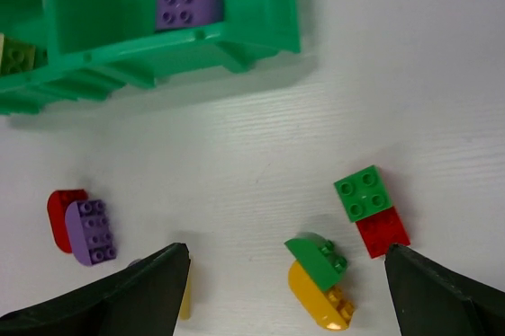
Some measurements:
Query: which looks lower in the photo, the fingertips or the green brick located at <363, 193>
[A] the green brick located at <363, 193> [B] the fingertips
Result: [B] the fingertips
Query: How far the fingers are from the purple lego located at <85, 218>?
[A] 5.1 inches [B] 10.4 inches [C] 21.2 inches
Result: [B] 10.4 inches
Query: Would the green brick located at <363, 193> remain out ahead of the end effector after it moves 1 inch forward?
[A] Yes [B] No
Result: [A] Yes
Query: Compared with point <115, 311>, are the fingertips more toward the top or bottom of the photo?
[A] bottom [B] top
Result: [B] top
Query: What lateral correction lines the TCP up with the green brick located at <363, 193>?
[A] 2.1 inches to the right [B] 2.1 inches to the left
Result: [A] 2.1 inches to the right
